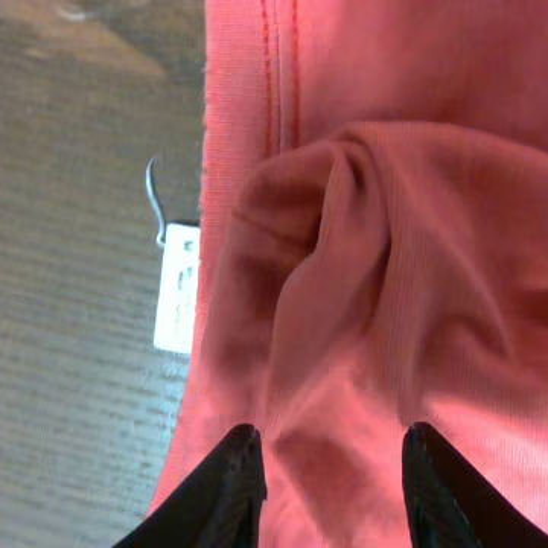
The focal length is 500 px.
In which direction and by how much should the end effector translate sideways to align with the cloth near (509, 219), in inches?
right by 1.6
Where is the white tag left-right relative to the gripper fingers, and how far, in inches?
left by 1.4
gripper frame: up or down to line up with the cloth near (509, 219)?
up
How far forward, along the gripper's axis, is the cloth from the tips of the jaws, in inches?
1.4
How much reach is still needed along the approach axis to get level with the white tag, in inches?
1.6
